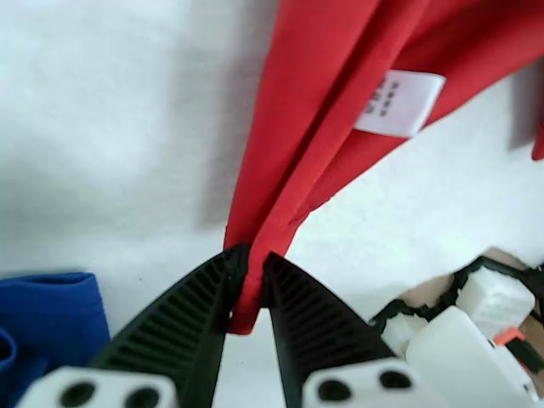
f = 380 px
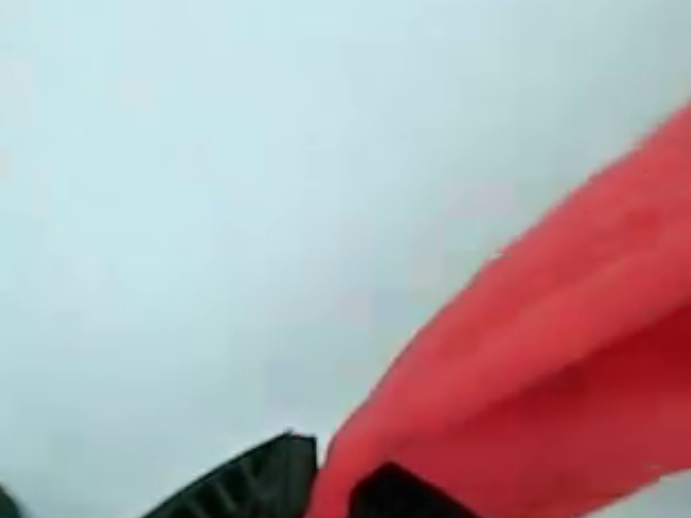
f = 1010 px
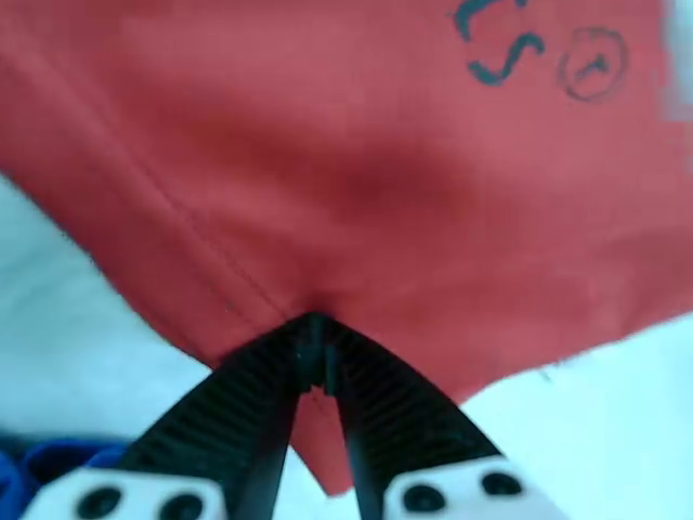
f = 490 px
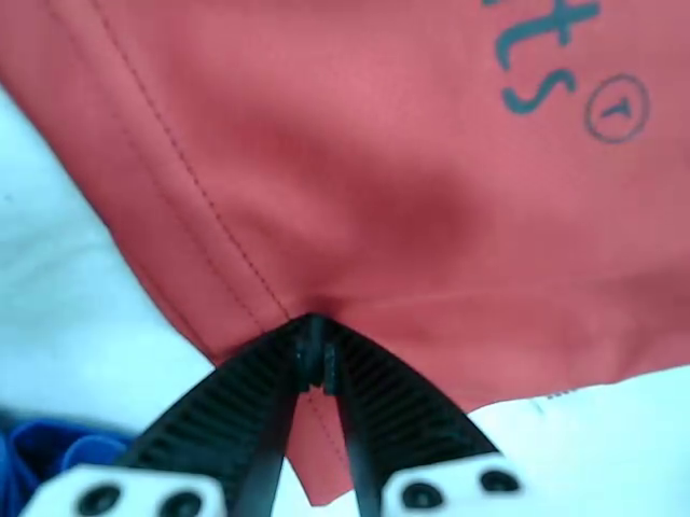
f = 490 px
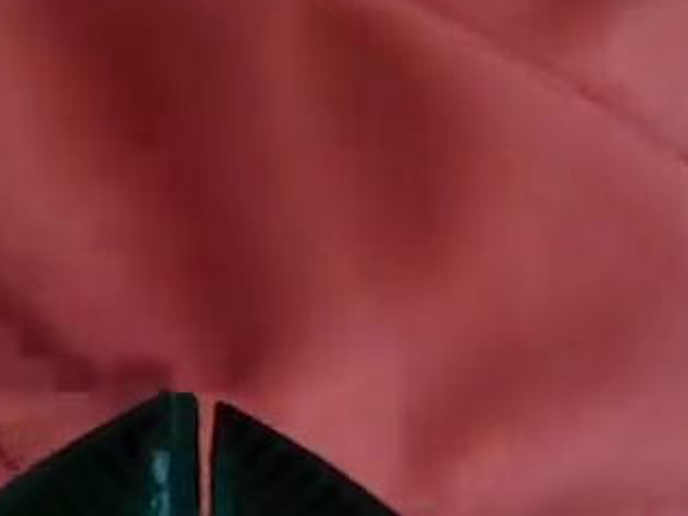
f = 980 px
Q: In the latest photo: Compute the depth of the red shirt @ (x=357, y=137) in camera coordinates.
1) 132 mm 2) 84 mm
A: 1)
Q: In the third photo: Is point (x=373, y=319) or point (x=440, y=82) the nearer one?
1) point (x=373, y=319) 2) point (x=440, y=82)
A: 2)
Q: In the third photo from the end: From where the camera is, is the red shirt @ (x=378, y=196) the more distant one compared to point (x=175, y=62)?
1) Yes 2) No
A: 1)
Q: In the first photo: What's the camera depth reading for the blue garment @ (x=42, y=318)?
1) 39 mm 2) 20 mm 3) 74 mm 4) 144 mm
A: 4)
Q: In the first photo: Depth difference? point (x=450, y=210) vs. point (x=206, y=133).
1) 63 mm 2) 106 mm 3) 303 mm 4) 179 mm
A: 1)
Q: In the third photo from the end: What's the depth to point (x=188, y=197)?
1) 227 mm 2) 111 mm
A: 2)
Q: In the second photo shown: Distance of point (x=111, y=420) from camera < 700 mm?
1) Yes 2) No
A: 1)
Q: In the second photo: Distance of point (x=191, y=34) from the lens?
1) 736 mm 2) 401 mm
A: 2)
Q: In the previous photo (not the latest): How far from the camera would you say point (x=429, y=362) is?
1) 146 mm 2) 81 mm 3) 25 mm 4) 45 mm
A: 1)
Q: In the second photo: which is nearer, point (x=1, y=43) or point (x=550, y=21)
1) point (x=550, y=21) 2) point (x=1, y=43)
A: 1)
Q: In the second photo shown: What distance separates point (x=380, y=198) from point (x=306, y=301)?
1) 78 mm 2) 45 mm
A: 2)
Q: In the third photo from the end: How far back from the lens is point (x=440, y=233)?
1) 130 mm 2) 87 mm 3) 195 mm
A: 1)
